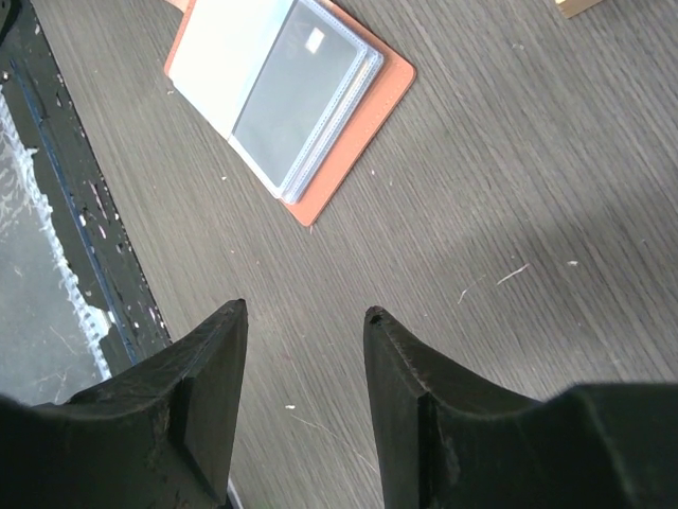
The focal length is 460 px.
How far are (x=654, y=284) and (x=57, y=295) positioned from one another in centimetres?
49.8

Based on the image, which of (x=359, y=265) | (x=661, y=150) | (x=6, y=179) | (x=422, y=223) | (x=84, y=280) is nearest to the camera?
(x=661, y=150)

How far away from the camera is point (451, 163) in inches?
8.61

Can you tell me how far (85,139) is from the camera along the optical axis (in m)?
0.389

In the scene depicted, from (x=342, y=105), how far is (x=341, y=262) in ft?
0.279

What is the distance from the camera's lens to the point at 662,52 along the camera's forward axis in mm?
171

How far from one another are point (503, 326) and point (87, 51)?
0.380 metres

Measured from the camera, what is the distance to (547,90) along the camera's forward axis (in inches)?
7.58

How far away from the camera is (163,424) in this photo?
0.065 m

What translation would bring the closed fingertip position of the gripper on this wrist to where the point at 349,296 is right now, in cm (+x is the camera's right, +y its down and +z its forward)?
(1.7, 0.4, 11.4)

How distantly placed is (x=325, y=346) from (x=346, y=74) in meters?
0.153

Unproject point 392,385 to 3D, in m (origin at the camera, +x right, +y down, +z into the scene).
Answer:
(0.011, 0.028, 0.097)

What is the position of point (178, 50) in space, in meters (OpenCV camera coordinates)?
(-0.106, -0.134, 0.296)

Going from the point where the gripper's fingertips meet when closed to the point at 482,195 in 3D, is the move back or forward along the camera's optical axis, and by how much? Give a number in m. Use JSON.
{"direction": "forward", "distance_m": 0.065}

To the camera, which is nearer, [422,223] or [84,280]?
[422,223]

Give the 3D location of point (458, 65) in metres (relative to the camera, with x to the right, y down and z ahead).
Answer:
(0.053, -0.085, 0.210)

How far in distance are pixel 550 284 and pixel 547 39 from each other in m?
0.101

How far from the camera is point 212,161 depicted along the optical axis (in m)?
0.307

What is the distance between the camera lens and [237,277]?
31.1cm

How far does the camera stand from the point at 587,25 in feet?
0.596

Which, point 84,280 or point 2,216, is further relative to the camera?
point 2,216

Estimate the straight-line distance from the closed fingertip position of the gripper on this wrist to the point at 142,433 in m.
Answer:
0.093

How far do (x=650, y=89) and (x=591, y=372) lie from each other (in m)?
0.114

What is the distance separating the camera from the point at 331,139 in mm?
242

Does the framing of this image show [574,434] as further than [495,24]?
No

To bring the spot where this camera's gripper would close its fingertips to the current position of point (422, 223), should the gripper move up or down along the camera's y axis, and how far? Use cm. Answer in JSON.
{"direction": "up", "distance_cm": 3.5}

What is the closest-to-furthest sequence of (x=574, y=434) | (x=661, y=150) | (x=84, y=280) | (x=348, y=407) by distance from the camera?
1. (x=574, y=434)
2. (x=661, y=150)
3. (x=348, y=407)
4. (x=84, y=280)
